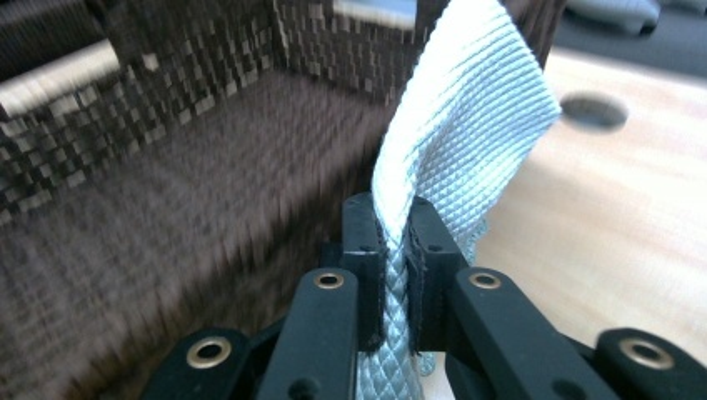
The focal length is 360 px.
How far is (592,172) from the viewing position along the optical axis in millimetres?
251

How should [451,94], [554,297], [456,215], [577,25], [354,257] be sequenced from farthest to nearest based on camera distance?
1. [577,25]
2. [554,297]
3. [456,215]
4. [451,94]
5. [354,257]

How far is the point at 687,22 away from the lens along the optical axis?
1.50 m

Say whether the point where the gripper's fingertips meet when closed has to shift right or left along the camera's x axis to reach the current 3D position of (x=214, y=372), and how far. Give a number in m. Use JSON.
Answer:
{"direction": "left", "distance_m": 0.029}

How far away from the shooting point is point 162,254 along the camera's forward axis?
22.9 cm

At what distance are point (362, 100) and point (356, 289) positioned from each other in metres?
0.26

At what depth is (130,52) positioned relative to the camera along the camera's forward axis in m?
0.27

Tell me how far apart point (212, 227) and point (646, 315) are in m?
0.25

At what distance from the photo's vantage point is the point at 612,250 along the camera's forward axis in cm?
20.9

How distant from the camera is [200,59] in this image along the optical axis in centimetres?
30.9

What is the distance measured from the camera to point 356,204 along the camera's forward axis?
0.10 metres

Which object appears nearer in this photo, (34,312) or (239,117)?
(34,312)

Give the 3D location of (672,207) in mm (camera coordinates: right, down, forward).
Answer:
(200, 5, 225)

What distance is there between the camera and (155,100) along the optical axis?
0.980ft

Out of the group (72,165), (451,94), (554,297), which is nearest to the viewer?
(451,94)

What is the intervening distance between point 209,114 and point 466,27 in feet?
0.92

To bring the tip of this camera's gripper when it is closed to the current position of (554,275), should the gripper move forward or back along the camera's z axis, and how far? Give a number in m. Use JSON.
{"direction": "forward", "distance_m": 0.090}

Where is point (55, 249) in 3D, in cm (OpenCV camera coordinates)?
(-19.8, 3.3, 24.0)

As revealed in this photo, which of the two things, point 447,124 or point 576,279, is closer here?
point 447,124

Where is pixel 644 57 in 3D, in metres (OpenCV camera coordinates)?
(1.115, -0.543, 1.375)

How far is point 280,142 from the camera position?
0.945 ft

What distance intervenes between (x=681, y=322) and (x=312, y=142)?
244mm

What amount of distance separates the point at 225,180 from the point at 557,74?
1.020 feet

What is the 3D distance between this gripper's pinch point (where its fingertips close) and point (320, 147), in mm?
173

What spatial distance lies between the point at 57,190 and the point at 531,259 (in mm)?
340

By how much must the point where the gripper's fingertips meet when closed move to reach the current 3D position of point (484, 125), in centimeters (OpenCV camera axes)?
(3.9, -3.3, 1.9)

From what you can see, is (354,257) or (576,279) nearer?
(354,257)
